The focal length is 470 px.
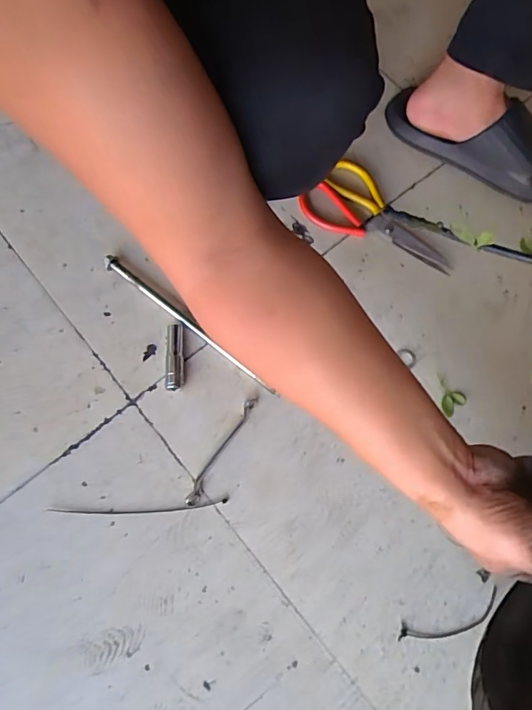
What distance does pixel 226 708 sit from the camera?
1.535 ft

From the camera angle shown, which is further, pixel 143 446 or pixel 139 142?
pixel 143 446

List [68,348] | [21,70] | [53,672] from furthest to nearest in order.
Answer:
[68,348] > [53,672] > [21,70]

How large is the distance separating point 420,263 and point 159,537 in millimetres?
464

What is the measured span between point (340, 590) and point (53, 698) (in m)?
0.302

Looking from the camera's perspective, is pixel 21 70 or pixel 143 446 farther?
pixel 143 446

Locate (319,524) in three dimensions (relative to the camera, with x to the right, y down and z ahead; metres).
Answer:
(0.060, 0.189, 0.524)

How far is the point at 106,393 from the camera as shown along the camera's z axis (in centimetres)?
55.8

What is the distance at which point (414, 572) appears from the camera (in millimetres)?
514

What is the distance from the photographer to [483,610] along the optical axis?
50.3 centimetres

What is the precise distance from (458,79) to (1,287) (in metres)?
0.635

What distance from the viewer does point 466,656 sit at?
1.626 feet

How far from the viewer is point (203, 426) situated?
55.2 cm

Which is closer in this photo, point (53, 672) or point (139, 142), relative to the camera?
point (139, 142)

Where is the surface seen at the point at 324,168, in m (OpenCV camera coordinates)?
(0.042, -0.135, 0.342)

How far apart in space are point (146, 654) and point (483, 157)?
0.719 m

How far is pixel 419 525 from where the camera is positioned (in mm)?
528

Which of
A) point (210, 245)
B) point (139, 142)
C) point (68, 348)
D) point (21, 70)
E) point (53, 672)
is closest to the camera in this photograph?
point (21, 70)

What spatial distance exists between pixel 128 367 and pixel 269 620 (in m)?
0.322

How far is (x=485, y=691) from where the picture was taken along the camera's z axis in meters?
0.350

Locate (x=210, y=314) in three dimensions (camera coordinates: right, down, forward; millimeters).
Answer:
(-38, -28, 327)

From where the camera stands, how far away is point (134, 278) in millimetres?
591

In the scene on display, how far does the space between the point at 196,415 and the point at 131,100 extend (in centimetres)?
37.6
